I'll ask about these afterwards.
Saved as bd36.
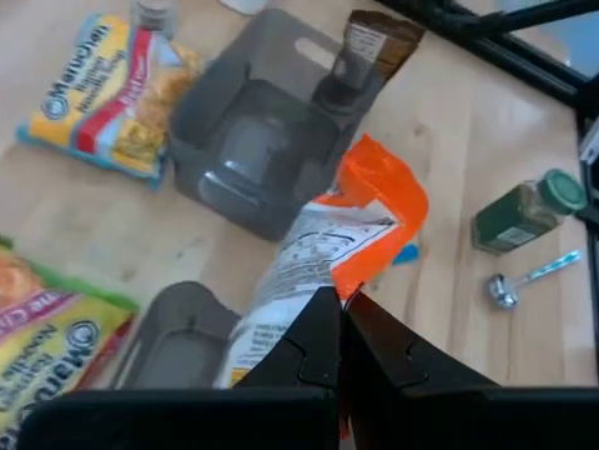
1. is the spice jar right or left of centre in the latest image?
Right
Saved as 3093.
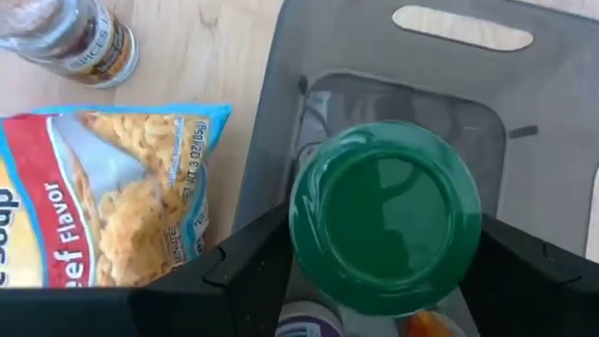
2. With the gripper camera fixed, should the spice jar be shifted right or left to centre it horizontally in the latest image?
Right
